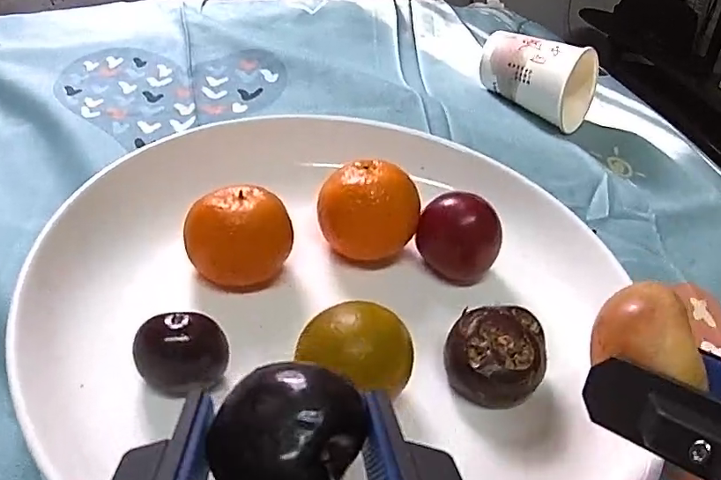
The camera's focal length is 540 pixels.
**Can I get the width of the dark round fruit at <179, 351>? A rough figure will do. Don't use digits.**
three centimetres

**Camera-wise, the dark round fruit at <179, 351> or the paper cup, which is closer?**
the dark round fruit

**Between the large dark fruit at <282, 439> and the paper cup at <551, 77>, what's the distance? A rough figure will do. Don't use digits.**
thirty-six centimetres

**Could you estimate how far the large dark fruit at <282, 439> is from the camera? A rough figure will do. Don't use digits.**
ten centimetres

